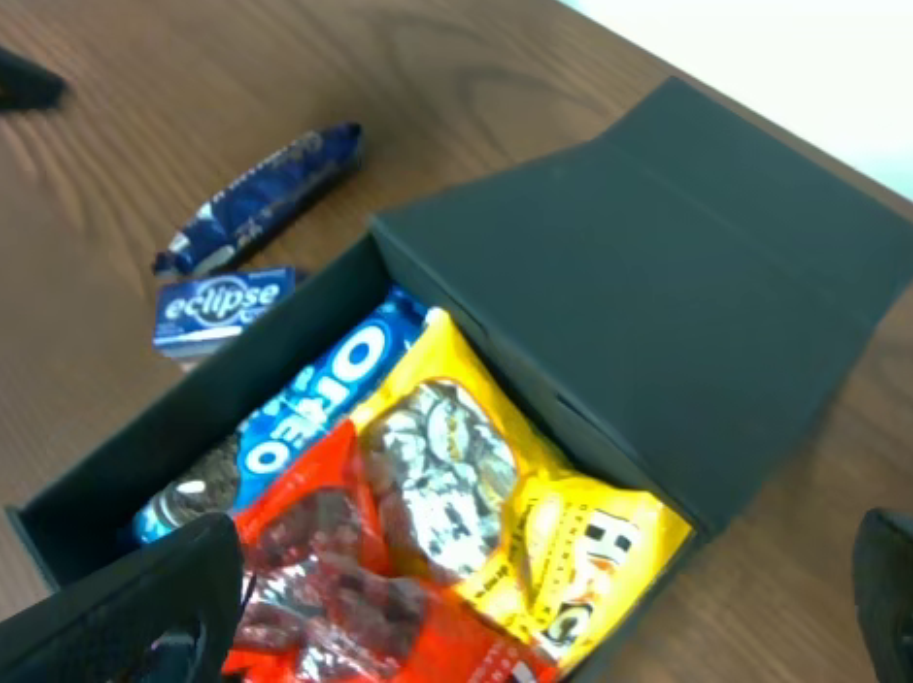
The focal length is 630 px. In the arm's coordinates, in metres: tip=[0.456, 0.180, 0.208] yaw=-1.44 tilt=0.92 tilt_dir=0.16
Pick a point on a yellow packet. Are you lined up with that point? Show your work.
Yellow packet: pixel (550, 546)
Spot straight below the gripper: (557, 623)
Gap right in the picture ≈ -0.002 m
Gap up in the picture ≈ 0.028 m
Picture right, in the arm's axes = (cos(yaw), sin(yaw)) = (cos(-1.44), sin(-1.44)) = (0.130, -0.991)
Picture up, in the arm's axes = (-sin(yaw), cos(yaw)) = (0.991, 0.130)
Move = gap right * picture right + gap up * picture up = -0.002 * (0.130, -0.991) + 0.028 * (0.991, 0.130) = (0.027, 0.006) m
New position = tip + move = (0.456, 0.180) + (0.027, 0.006) = (0.483, 0.186) m
Distance to move = sqrt(0.027^2 + 0.006^2) = 0.028 m
Lined up (within 0.02 m)? 0.028 >= 0.02, so no
